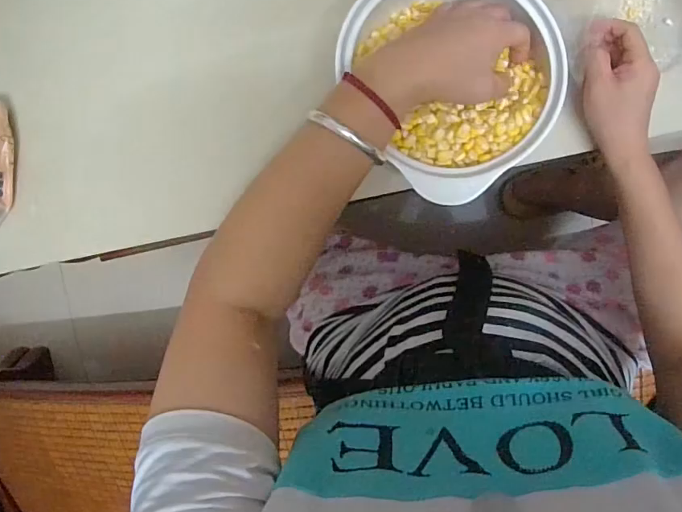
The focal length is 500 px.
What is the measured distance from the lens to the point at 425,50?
30.9 centimetres

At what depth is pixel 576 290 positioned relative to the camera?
477 millimetres

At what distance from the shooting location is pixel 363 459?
0.263 metres

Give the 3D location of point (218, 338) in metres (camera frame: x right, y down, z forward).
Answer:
(-0.075, 0.052, 0.294)

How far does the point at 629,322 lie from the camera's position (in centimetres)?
45.3

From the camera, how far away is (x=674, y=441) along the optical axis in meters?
0.227

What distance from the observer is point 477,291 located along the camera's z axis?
1.285ft

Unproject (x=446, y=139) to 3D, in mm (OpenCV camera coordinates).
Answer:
(78, -86, 354)

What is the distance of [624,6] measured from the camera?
1.206 feet

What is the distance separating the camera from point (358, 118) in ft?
1.074

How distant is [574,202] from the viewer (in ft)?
2.741

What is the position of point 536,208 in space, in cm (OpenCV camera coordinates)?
(36.2, -8.3, 86.1)
